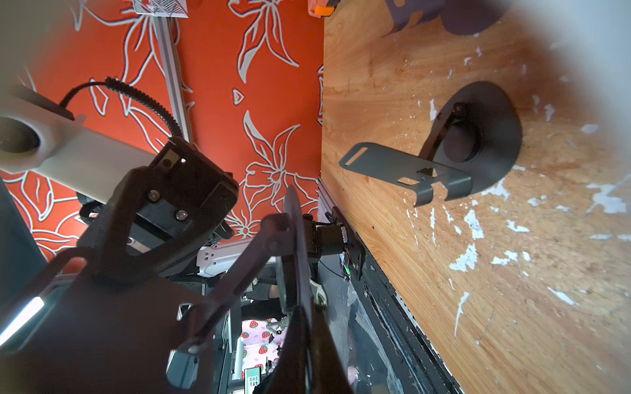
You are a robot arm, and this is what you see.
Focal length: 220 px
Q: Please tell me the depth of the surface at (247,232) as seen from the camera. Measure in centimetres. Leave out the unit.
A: 83
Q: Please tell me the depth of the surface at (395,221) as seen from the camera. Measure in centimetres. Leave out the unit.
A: 31
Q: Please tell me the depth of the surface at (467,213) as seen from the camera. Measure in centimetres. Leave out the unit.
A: 19
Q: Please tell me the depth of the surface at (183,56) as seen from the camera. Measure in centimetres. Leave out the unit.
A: 61
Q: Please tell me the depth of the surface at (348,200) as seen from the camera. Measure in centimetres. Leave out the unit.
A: 49
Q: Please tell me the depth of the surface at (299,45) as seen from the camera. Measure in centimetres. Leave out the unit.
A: 65
